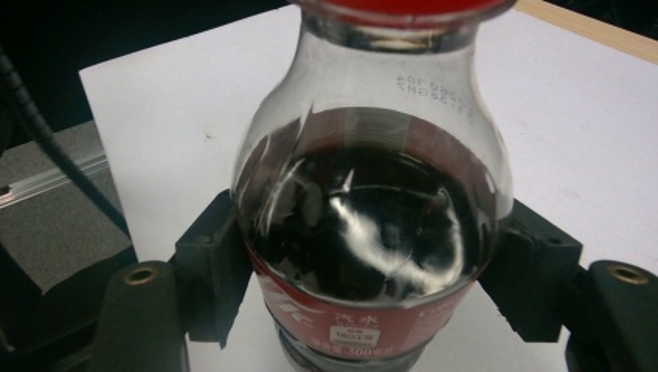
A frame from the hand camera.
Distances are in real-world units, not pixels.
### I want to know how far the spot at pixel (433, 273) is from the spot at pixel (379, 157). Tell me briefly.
It's about 2.6 cm.

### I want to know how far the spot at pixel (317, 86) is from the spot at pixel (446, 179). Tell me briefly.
It's about 3.3 cm.

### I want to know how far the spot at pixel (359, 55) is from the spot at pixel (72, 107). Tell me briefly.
It's about 131.6 cm.

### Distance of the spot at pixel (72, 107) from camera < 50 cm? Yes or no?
No.

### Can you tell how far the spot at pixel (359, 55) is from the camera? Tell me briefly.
The spot at pixel (359, 55) sits about 6.1 cm away.

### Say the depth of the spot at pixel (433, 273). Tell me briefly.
Estimated at 6.9 cm.

